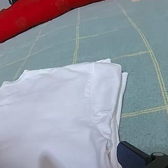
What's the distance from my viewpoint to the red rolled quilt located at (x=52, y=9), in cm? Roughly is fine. around 81 centimeters
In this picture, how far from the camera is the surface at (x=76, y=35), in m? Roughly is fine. around 0.58 meters
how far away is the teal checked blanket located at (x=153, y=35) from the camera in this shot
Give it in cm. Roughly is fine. around 42 centimeters
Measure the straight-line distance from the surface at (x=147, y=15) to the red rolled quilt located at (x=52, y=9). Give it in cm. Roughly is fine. around 45 centimeters
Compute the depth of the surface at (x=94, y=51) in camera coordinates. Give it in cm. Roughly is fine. around 45 centimeters
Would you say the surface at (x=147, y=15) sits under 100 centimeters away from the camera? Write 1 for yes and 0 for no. 1
